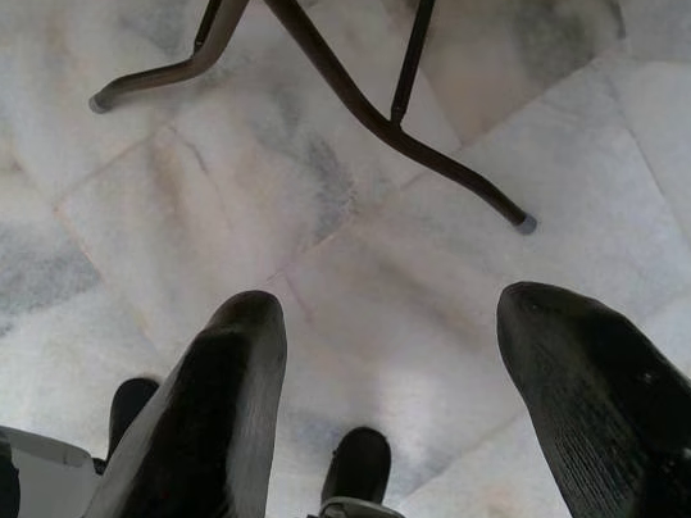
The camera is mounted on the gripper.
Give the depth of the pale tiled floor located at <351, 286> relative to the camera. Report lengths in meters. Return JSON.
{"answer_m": 0.680}

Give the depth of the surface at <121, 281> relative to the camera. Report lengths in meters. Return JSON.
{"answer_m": 0.689}

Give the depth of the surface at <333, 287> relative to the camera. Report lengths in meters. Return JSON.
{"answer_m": 0.681}

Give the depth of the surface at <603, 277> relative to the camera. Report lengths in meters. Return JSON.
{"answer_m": 0.680}

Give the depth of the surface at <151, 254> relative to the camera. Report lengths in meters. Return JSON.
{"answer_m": 0.696}

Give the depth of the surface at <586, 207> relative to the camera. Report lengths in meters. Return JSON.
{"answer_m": 0.698}

